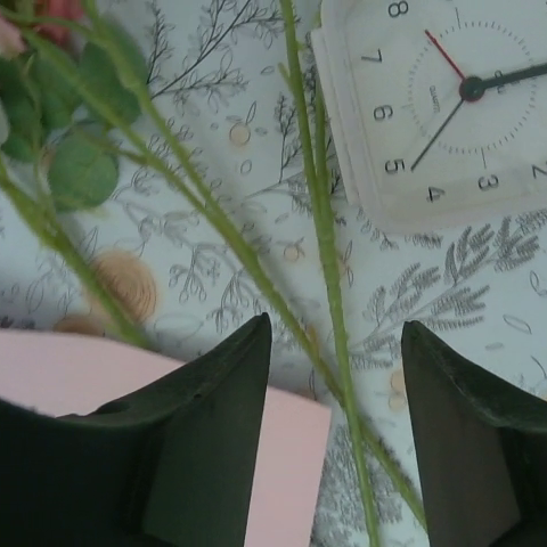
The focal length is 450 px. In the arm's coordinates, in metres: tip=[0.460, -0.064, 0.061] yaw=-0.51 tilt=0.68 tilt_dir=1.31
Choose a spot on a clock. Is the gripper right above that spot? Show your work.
Clock: pixel (475, 103)
Spot straight below the gripper: (359, 291)
Error right in the picture: about 0.042 m
Error up in the picture: about 0.073 m
Picture right, in the arm's axes = (cos(yaw), sin(yaw)) = (cos(-0.51), sin(-0.51)) = (0.873, -0.488)
Picture up, in the arm's axes = (-sin(yaw), cos(yaw)) = (0.488, 0.873)
Move = error right * picture right + error up * picture up = 0.042 * (0.873, -0.488) + 0.073 * (0.488, 0.873) = (0.072, 0.043) m
Goal = tip + move = (0.460, -0.064) + (0.072, 0.043) = (0.532, -0.021) m
Length of the move = sqrt(0.072^2 + 0.043^2) = 0.084 m
Lined up (within 0.02 m)? 0.084 >= 0.02, so no
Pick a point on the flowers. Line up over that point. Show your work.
Flowers: pixel (327, 256)
Spot straight below the gripper: (359, 291)
Error right in the picture: about -0.014 m
Error up in the picture: about 0.016 m
Picture right, in the arm's axes = (cos(yaw), sin(yaw)) = (cos(-0.51), sin(-0.51)) = (0.873, -0.488)
Picture up, in the arm's axes = (-sin(yaw), cos(yaw)) = (0.488, 0.873)
Move = error right * picture right + error up * picture up = -0.014 * (0.873, -0.488) + 0.016 * (0.488, 0.873) = (-0.004, 0.021) m
Goal = tip + move = (0.460, -0.064) + (-0.004, 0.021) = (0.456, -0.043) m
Length of the move = sqrt((-0.004)^2 + 0.021^2) = 0.021 m
Lined up before the move (within 0.02 m)? 0.021 >= 0.02, so no
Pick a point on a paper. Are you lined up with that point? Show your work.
Paper: pixel (42, 365)
Spot straight below the gripper: (359, 291)
Error right in the picture: about -0.168 m
Error up in the picture: about -0.047 m
Picture right, in the arm's axes = (cos(yaw), sin(yaw)) = (cos(-0.51), sin(-0.51)) = (0.873, -0.488)
Picture up, in the arm's axes = (-sin(yaw), cos(yaw)) = (0.488, 0.873)
Move = error right * picture right + error up * picture up = -0.168 * (0.873, -0.488) + (-0.047) * (0.488, 0.873) = (-0.170, 0.041) m
Goal = tip + move = (0.460, -0.064) + (-0.170, 0.041) = (0.290, -0.023) m
Length of the move = sqrt((-0.170)^2 + 0.041^2) = 0.175 m
Lined up (within 0.02 m)? 0.175 >= 0.02, so no
